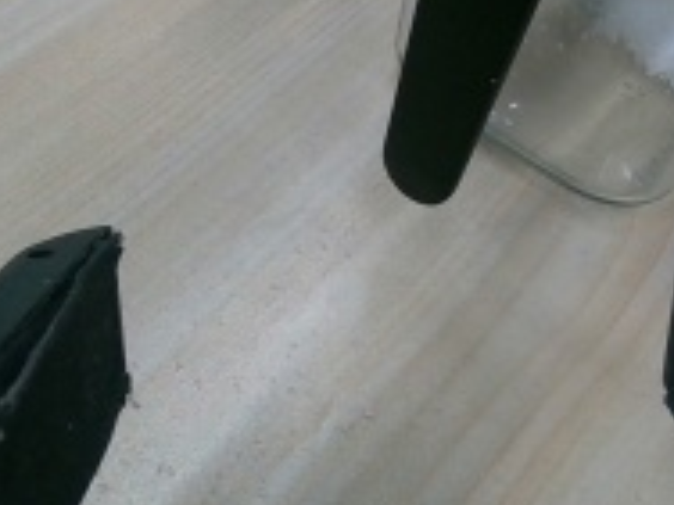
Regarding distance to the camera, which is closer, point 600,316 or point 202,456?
point 202,456

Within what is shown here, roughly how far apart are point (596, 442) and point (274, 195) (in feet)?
0.26

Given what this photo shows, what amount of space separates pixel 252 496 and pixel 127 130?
8.5 cm

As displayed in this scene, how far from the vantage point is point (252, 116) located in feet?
0.58

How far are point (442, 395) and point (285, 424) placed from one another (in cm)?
2.9

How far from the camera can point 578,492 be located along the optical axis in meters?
0.14

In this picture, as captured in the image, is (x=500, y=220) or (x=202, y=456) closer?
(x=202, y=456)

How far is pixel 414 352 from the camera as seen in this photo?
14.8 centimetres

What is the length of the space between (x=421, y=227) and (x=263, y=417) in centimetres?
5.2

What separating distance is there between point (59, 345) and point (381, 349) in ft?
0.26

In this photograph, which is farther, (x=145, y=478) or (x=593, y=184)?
(x=593, y=184)

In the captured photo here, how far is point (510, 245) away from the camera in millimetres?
163

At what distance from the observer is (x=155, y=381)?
0.14 meters

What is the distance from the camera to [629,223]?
169mm

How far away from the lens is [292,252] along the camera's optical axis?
158 millimetres

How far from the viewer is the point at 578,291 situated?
15.8cm

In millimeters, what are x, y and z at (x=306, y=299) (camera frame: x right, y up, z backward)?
(-6, -9, -152)

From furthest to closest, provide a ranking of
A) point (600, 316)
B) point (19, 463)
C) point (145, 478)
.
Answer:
point (600, 316) → point (145, 478) → point (19, 463)

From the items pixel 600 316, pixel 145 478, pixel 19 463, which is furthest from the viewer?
pixel 600 316

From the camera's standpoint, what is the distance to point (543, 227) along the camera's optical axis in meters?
0.17

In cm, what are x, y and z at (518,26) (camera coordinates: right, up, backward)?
(2.6, 3.3, -11.1)

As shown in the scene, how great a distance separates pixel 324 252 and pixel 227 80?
5.2 centimetres

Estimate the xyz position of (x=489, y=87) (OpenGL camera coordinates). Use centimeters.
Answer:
(2.4, 2.6, -12.0)
